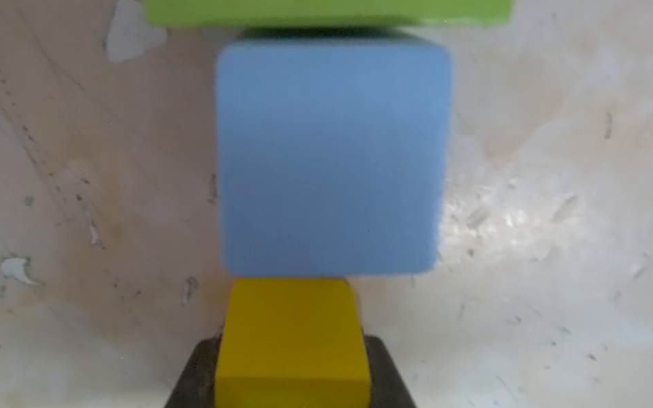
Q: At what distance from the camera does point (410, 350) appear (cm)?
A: approximately 11.0 cm
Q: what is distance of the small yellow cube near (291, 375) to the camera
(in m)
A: approximately 0.077 m
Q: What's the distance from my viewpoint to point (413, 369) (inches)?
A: approximately 4.4 in
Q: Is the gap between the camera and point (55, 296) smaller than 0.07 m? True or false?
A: false
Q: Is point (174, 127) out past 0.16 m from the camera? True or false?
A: false
